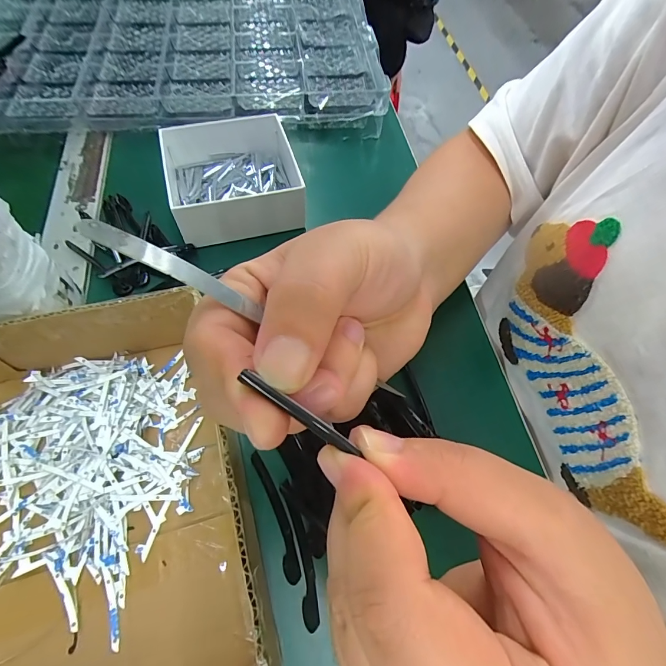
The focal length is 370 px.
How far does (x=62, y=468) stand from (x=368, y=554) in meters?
0.207

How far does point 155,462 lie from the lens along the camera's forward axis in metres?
0.220

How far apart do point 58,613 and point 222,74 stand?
46.1 centimetres

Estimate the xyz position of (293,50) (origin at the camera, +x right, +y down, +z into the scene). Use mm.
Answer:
(-44, -318, 413)

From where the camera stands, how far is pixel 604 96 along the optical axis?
0.190 metres

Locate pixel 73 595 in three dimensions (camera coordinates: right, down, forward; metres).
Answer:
(-0.132, 0.133, 0.186)

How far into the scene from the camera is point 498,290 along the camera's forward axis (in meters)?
0.277

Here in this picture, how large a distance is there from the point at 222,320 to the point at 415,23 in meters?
1.153

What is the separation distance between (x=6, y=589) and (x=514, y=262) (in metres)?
0.355

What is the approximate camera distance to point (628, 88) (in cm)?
17.9

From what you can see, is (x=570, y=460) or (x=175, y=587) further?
(x=570, y=460)

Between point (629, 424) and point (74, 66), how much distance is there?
553mm

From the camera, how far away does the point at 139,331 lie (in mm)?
238

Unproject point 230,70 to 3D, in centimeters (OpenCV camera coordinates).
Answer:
(-10.7, -27.4, 38.4)

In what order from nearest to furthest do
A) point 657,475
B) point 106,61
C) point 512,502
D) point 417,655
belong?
1. point 417,655
2. point 512,502
3. point 657,475
4. point 106,61

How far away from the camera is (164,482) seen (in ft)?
0.714

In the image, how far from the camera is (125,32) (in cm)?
41.2

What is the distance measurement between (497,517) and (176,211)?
0.901ft

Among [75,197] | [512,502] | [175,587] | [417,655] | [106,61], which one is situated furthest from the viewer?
[106,61]

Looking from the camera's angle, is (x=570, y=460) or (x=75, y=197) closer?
(x=570, y=460)

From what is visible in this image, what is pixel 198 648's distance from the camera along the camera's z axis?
0.602 feet

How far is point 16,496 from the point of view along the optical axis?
0.677ft

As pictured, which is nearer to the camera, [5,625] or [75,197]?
[5,625]
